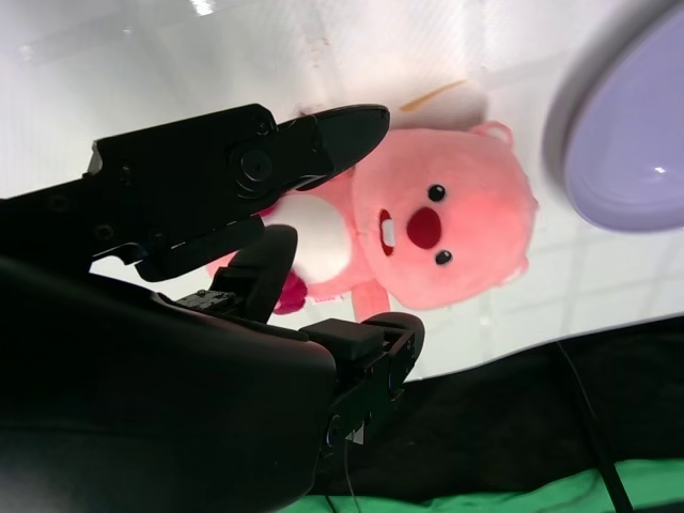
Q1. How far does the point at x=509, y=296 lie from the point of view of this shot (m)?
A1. ~0.418 m

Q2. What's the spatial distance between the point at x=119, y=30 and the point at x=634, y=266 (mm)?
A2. ~454 mm

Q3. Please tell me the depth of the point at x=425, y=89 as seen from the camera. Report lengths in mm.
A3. ~262 mm

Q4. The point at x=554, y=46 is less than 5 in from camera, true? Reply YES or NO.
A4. NO

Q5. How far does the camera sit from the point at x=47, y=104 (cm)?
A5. ~25.0 cm

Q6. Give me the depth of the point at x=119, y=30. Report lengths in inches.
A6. ~8.9 in

